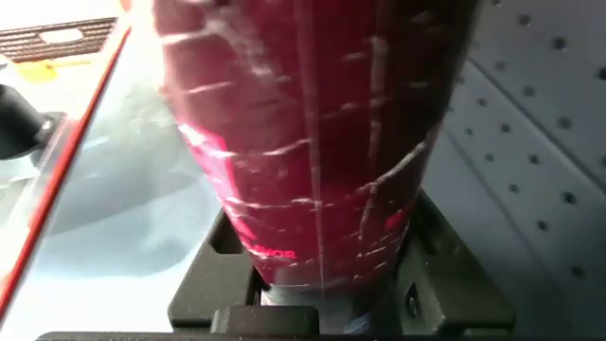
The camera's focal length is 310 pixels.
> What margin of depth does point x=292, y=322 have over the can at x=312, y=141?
2.1 cm
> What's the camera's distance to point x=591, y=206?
11.6 cm
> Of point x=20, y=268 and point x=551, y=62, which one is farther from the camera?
point x=20, y=268
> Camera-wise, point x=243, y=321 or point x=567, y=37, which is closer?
point x=243, y=321
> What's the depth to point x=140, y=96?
29.6 cm
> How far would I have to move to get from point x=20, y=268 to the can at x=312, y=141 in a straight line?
23.9 cm
